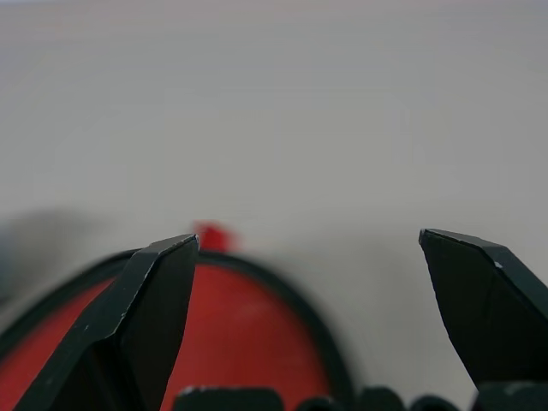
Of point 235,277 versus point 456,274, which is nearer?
point 456,274

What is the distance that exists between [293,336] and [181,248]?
71 millimetres

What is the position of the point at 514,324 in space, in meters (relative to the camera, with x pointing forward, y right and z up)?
(0.065, 0.047, -0.023)

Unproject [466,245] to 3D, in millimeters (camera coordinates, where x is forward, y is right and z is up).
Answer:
(80, 47, -10)

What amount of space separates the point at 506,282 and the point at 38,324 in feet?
0.606

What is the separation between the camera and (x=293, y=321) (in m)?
0.140

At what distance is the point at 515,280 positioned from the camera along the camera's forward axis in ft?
0.216

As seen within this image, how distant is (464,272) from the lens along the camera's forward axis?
3.17 inches

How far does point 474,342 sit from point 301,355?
0.231 ft

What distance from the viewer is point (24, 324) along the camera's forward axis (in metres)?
0.161

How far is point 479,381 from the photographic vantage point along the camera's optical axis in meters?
0.074

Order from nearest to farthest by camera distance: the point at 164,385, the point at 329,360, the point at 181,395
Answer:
the point at 181,395
the point at 164,385
the point at 329,360

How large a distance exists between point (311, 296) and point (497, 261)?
0.317ft

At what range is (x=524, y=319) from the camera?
2.45 inches

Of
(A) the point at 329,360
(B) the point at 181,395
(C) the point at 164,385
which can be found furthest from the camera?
(A) the point at 329,360

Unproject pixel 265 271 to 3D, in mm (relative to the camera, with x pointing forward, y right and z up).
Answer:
(161, -2, -31)

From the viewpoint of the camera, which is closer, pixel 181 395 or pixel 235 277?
pixel 181 395

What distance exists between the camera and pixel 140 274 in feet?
0.225

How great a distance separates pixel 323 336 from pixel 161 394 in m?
0.081

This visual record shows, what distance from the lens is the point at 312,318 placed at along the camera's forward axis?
0.470 ft

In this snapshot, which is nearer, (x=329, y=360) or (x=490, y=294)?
(x=490, y=294)

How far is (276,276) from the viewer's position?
0.158m
